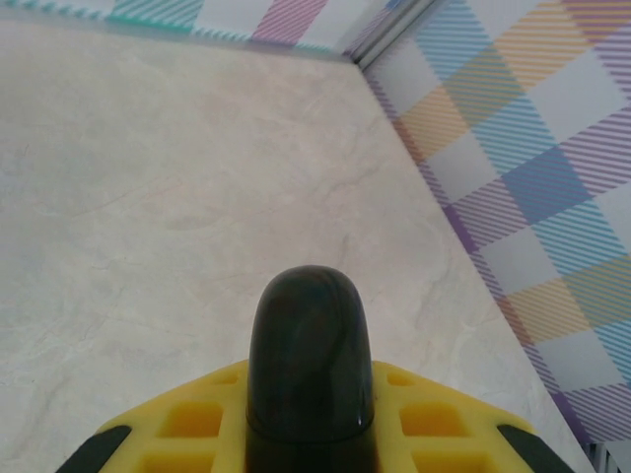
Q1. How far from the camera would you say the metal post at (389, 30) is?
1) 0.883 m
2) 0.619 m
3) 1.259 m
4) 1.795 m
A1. 2) 0.619 m

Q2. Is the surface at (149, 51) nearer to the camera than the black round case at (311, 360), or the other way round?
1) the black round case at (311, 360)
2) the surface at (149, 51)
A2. 1) the black round case at (311, 360)

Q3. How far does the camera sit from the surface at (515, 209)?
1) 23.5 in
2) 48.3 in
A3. 1) 23.5 in

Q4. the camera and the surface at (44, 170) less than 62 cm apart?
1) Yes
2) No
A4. 1) Yes

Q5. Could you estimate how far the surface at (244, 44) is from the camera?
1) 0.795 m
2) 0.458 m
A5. 2) 0.458 m

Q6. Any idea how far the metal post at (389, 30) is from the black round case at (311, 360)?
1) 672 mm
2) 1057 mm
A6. 1) 672 mm

